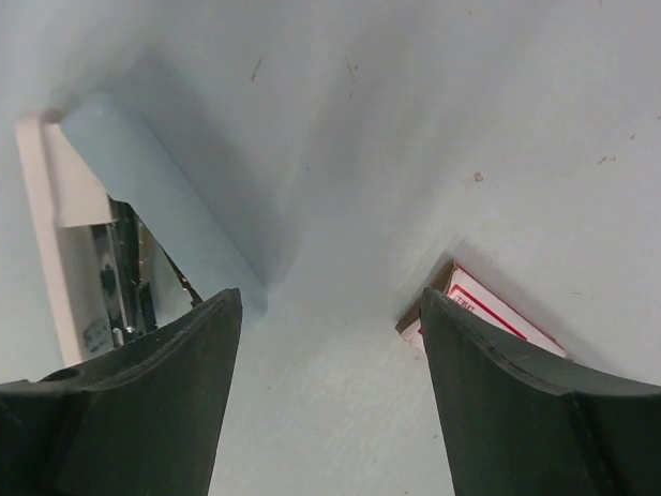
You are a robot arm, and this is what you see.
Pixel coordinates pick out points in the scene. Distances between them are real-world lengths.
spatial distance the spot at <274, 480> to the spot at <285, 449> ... 0.018 meters
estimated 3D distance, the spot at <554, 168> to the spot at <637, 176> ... 0.039 meters
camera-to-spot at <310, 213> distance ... 0.182 meters
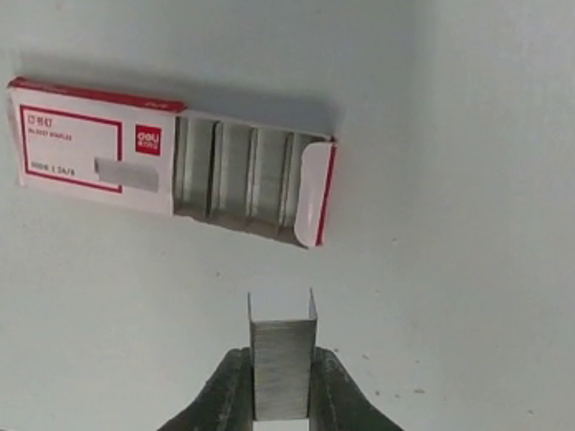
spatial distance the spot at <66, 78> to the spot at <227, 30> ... 0.067 meters
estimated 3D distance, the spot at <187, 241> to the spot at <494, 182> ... 0.116 meters
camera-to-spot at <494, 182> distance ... 0.211 meters
